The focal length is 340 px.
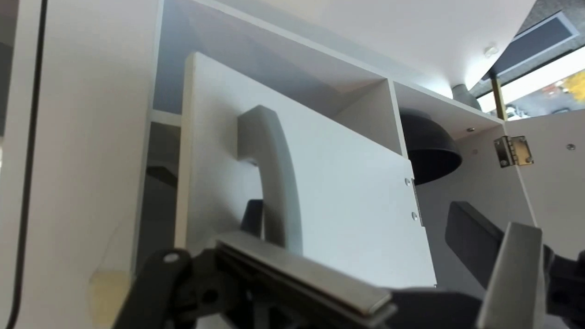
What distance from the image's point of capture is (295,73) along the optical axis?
35.7cm

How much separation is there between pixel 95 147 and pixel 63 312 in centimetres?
7.9

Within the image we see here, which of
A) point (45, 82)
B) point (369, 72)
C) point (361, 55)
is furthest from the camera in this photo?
point (361, 55)

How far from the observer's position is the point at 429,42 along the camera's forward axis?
0.41 m

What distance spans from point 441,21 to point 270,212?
1.156ft

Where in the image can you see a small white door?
(352,205)

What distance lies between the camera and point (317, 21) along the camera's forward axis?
0.36 meters

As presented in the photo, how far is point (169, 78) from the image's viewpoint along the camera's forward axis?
0.34 meters

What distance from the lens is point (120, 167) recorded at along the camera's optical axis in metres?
0.18

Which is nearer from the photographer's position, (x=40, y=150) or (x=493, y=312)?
(x=493, y=312)

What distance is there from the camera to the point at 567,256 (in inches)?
17.27

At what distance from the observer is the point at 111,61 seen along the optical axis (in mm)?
199

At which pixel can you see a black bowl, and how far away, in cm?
(426, 144), 40.1 cm

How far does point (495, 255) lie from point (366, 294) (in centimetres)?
6.7

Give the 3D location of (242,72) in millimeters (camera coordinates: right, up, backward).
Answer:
(-51, 93, -348)

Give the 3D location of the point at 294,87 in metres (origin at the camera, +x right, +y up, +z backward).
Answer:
(0.002, 0.086, -0.379)

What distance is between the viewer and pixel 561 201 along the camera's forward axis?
0.46 meters

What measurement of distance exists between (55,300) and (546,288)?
18.3cm

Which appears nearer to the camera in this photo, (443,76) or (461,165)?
(443,76)

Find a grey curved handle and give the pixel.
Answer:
[280, 177]
